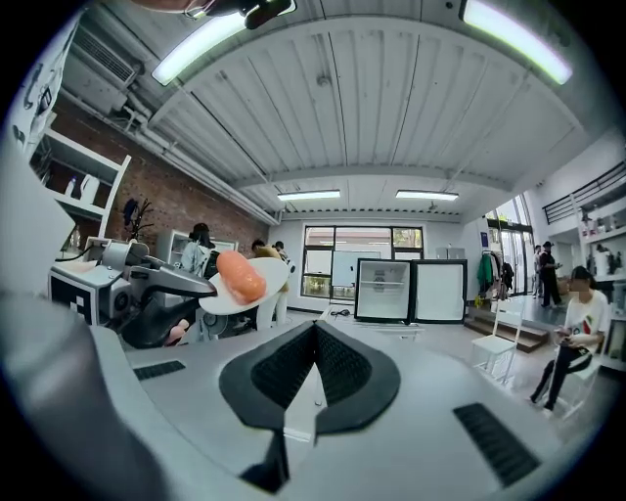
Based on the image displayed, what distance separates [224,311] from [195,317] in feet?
0.218

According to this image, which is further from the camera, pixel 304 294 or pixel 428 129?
pixel 304 294

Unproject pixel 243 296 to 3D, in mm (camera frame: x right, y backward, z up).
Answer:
(-79, -149, -52)

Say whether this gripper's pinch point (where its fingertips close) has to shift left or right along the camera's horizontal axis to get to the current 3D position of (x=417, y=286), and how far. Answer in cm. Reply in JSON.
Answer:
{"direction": "right", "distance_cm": 70.5}

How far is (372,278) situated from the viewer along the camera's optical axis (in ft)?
3.972

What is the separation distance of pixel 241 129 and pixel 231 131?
154mm

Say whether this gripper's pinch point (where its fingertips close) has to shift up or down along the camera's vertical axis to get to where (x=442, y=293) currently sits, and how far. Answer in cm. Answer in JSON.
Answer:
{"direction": "down", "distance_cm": 24.1}

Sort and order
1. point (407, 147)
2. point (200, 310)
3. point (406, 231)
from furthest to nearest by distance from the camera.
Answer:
point (406, 231), point (407, 147), point (200, 310)

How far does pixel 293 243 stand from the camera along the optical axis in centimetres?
428.7

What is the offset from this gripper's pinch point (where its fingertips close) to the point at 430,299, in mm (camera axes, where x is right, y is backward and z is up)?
(778, -702, -287)

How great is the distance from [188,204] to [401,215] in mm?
4688

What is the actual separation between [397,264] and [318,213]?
331.1cm

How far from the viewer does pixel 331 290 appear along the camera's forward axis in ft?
12.704

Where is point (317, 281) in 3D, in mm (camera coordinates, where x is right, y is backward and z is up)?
(62, -4134, -922)

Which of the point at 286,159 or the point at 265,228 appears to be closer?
the point at 286,159

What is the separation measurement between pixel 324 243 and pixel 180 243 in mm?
3392

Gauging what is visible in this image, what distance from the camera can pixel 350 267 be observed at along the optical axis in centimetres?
341.4

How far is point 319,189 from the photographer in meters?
2.969

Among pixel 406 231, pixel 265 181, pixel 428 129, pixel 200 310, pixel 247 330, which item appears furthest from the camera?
pixel 406 231

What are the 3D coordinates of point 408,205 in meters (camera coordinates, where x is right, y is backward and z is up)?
(2.322, -3.254, 1.073)

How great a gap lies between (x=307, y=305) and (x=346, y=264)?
160.9 centimetres

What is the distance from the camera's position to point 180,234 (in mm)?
1409

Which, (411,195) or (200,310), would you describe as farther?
(411,195)

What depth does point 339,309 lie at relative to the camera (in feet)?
4.229

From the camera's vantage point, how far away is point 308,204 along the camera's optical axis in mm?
3769

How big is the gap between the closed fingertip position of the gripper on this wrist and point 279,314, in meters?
2.095

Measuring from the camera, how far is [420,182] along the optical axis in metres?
2.283
